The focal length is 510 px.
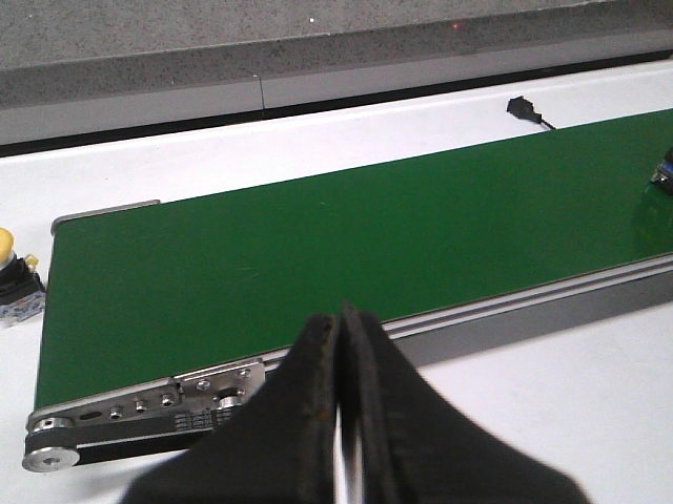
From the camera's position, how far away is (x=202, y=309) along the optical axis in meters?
0.334

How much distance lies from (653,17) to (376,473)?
2.353 ft

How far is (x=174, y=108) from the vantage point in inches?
22.13

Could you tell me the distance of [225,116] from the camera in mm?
588

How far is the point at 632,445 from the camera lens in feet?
1.119

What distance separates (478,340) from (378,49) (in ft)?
1.084

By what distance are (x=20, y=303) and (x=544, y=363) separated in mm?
397

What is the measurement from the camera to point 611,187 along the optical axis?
0.409 meters

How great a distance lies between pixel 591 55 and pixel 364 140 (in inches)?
12.83

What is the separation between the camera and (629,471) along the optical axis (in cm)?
33.0

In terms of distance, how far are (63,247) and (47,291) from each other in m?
0.037

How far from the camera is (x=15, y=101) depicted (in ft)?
1.677

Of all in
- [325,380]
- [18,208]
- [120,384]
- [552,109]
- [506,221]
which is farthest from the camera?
[552,109]

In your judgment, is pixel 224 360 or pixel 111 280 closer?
pixel 224 360

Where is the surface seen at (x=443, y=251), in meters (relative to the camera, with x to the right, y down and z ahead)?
(0.075, 0.016, 0.364)

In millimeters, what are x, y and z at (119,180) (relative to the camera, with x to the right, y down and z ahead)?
(-219, -49, 520)

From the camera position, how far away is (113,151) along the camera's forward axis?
1.807 feet

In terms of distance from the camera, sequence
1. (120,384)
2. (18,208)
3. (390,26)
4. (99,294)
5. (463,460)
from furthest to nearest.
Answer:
(390,26)
(18,208)
(99,294)
(120,384)
(463,460)

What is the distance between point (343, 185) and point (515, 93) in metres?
0.325

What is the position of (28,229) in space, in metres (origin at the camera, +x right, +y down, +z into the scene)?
(-0.282, 0.001, 0.476)

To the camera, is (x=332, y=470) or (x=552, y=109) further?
(x=552, y=109)

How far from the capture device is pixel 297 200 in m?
0.402

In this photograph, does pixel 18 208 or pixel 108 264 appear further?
pixel 18 208
